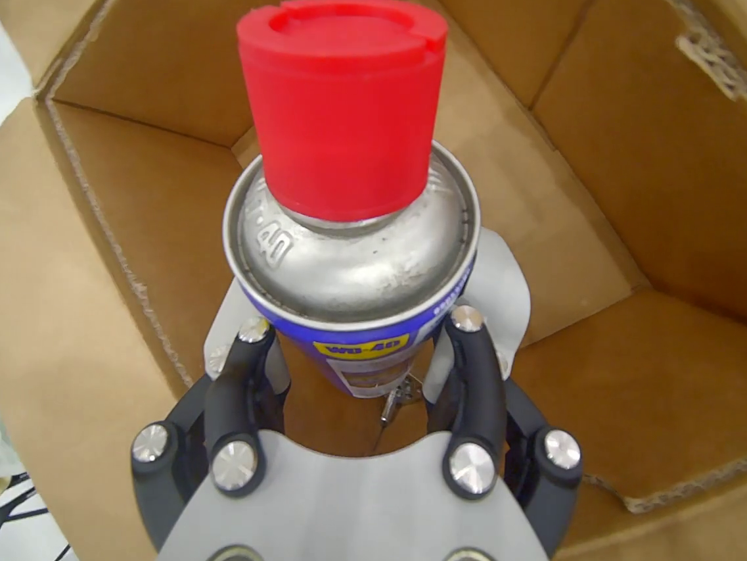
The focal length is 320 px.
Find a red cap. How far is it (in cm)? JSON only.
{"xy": [341, 77], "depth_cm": 4.3}
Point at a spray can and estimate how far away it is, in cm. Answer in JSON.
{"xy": [353, 222], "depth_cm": 6.1}
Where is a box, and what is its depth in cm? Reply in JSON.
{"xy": [622, 138], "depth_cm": 13.8}
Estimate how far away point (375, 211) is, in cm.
5.9
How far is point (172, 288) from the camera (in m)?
0.169
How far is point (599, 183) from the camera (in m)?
0.189
